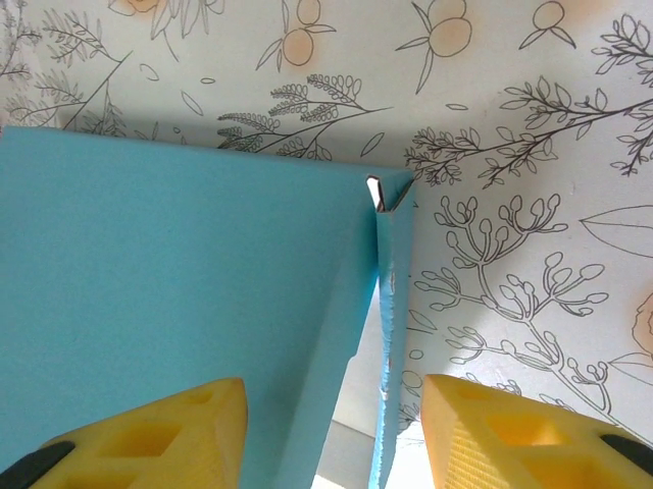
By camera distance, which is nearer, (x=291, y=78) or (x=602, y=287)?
(x=602, y=287)

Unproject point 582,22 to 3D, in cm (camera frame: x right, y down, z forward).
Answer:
(5.7, -5.0, 8.9)

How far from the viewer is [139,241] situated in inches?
5.17

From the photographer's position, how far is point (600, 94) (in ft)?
0.305

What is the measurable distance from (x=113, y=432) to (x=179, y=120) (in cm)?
13.2

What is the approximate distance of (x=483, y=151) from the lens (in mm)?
111

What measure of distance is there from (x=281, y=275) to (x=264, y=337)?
0.017 m

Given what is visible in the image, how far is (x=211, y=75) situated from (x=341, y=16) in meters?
0.057

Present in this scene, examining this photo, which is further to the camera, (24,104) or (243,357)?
(24,104)

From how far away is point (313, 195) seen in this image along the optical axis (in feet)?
0.359

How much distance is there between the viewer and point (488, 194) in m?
0.116

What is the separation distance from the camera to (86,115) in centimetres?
19.7

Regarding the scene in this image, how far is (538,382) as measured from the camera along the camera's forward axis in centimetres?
13.3

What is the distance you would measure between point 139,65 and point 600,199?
17.4 cm

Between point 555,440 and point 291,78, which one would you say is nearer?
point 555,440

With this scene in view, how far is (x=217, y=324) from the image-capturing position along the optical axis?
0.111m

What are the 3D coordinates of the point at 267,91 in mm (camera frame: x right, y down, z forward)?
(-21, -53, 138)
